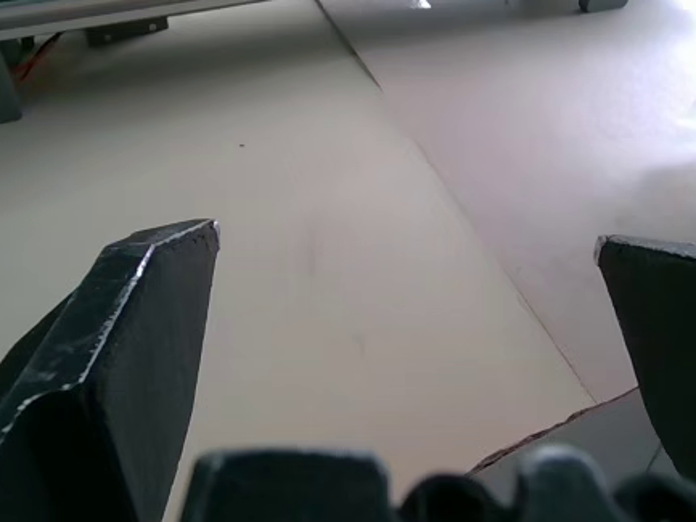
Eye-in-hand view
Q: Check which of the point at x=470, y=207 and the point at x=335, y=32 is farther from the camera.
A: point at x=335, y=32
Q: What depth does the camera see the point at x=442, y=243 at (inches)? Round it.
A: 12
Q: How far is the point at x=333, y=188 from where the picture was taken (inches)? Round it.
A: 13
Q: Is the distance from the camera to the point at x=237, y=166 greater than the distance to the point at x=90, y=66? (yes/no)
A: no
